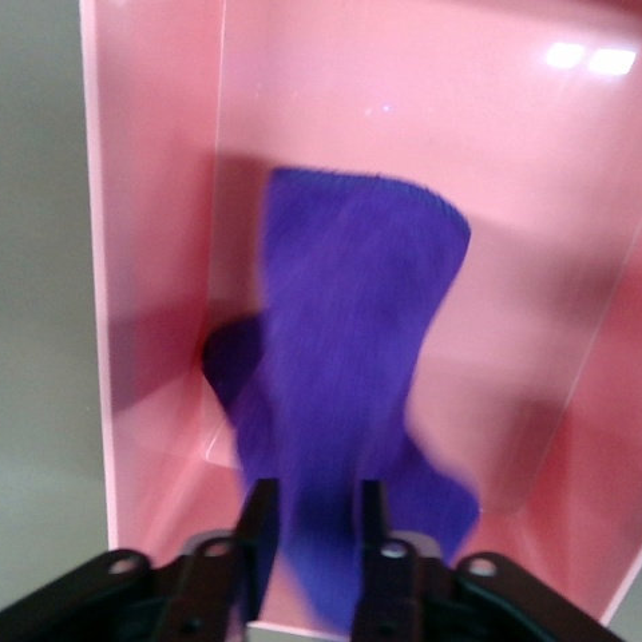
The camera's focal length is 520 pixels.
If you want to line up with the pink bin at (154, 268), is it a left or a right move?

left

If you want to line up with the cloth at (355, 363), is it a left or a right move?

right

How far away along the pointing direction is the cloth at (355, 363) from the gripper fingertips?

~31 millimeters

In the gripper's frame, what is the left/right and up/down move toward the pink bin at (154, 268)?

75 millimeters left and 76 millimeters up

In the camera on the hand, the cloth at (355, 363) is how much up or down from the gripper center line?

42 millimeters up

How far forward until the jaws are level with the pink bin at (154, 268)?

~66 millimeters

